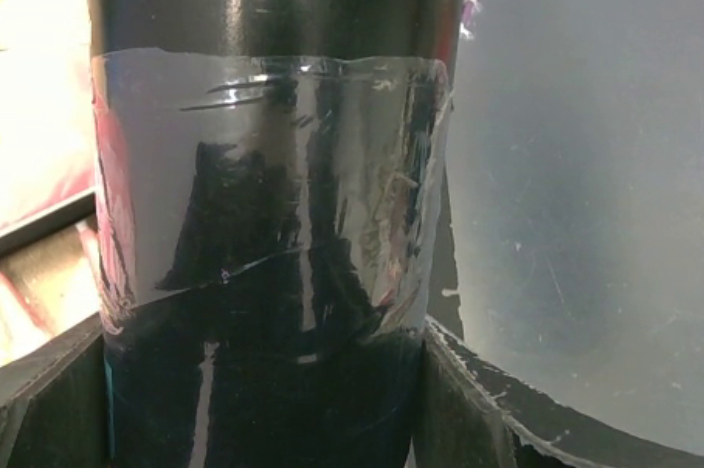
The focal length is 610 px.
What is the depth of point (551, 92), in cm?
47.9
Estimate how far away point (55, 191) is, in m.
0.346
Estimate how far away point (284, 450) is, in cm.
9.9
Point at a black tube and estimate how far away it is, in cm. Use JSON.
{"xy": [278, 24], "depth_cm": 8.0}
